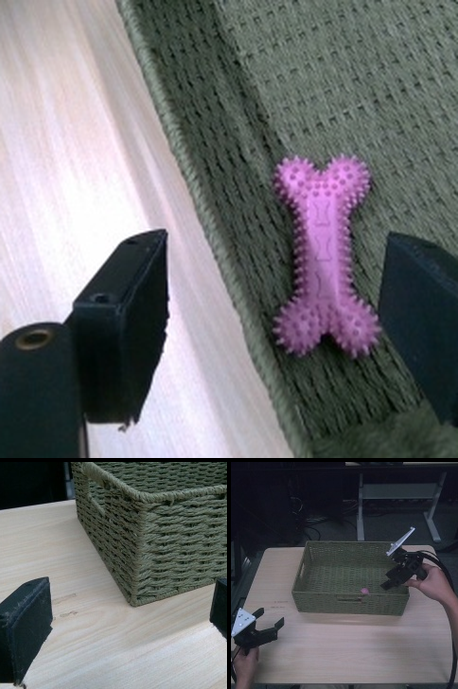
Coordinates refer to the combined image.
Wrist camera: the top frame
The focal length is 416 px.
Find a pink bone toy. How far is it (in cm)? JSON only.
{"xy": [325, 258], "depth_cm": 23.1}
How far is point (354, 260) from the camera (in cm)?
25.8
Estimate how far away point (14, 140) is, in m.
0.320
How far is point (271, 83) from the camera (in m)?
0.295
